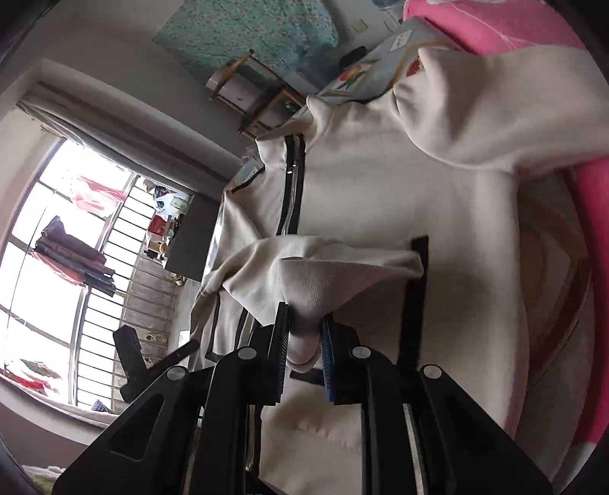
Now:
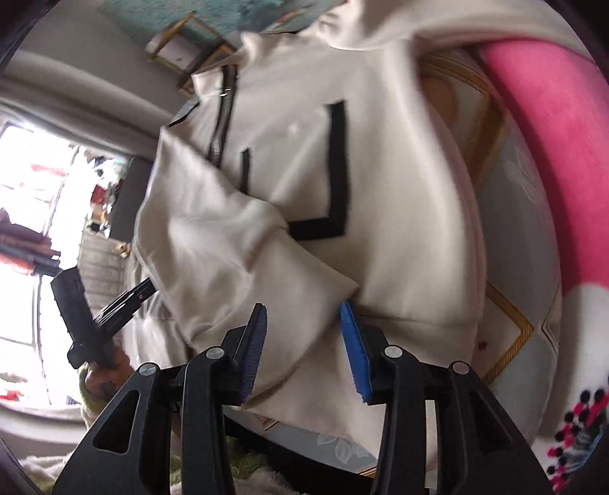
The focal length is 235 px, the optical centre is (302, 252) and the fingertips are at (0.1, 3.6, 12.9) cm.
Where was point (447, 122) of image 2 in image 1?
[527, 303]
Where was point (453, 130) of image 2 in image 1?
[531, 314]
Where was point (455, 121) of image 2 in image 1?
[536, 301]
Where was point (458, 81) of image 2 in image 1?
[552, 240]
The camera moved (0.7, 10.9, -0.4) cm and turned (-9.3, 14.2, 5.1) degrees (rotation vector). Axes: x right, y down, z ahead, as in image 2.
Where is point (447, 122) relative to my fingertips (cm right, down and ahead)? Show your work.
In image 1: (527, 303)
Lens distortion: too large to triangulate
Estimated depth: about 14.5 cm
Right of the camera: about 12.1 cm
Down from the camera: about -10.8 cm
Offset = (right, down, depth) - fingertips = (12.1, -10.8, 14.5) - (0.1, 3.6, 12.9) = (12.0, -14.4, 1.6) cm
Between the fingers? no
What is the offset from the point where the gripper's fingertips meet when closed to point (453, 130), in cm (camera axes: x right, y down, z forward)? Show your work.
In image 1: (531, 314)
Lens distortion: too large to triangulate
Estimated depth: about 14.2 cm
Right of the camera: about 12.3 cm
Down from the camera: about -9.9 cm
Offset = (right, down, depth) - fingertips = (12.3, -9.9, 14.2) - (0.1, 3.6, 12.9) = (12.2, -13.5, 1.3) cm
Between the fingers? no
